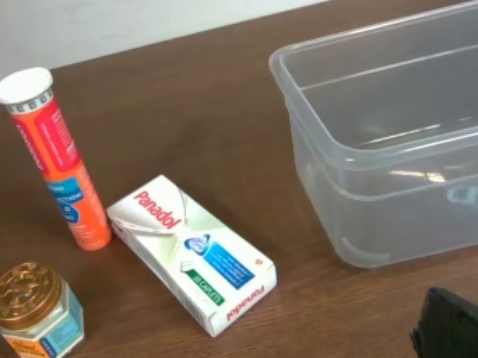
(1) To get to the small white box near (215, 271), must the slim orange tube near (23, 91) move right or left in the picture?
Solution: right
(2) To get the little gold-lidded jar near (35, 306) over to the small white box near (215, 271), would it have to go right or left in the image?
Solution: right
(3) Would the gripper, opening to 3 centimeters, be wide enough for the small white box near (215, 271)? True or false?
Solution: false
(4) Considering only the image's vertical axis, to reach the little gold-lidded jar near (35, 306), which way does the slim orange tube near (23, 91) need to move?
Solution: down
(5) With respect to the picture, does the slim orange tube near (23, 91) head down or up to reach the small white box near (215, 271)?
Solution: down
